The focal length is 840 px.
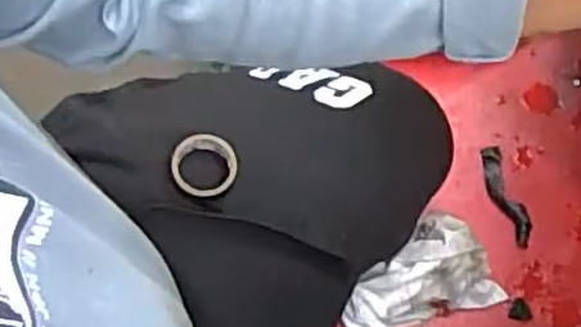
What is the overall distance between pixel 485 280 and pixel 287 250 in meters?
0.270

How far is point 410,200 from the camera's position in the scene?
70.6 centimetres

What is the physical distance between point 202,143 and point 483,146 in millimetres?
370

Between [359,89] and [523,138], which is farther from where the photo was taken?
[523,138]

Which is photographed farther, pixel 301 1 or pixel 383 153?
pixel 383 153

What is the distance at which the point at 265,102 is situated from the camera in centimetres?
64.4

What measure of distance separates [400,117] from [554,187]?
0.793 ft

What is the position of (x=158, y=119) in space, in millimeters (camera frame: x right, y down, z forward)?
(-99, -33, 625)

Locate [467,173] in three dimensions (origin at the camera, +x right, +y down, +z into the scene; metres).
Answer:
(0.179, 0.010, 0.852)

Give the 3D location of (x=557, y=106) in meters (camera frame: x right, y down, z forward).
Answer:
(0.275, -0.059, 0.868)

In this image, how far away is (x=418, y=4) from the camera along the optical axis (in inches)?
12.52

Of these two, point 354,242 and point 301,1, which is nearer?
point 301,1

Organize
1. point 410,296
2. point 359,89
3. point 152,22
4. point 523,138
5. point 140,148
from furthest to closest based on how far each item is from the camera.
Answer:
point 523,138, point 410,296, point 359,89, point 140,148, point 152,22

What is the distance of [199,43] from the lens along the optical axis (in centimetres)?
36.6

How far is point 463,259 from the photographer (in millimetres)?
769

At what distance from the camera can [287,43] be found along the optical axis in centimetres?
35.2

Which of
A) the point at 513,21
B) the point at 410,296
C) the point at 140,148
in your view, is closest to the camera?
the point at 513,21

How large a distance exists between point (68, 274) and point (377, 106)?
38.0 centimetres

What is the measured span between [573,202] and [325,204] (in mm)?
332

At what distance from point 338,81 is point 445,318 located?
273 millimetres

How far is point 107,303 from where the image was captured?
37.0cm

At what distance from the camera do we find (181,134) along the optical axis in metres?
0.606

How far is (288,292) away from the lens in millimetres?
618
